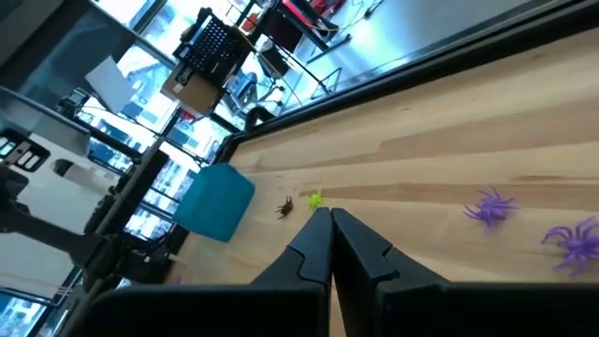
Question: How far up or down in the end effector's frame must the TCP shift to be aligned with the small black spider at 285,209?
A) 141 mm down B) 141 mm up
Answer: A)

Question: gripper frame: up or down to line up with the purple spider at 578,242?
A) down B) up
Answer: A)

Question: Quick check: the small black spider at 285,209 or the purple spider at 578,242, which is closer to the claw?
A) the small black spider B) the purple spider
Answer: B)

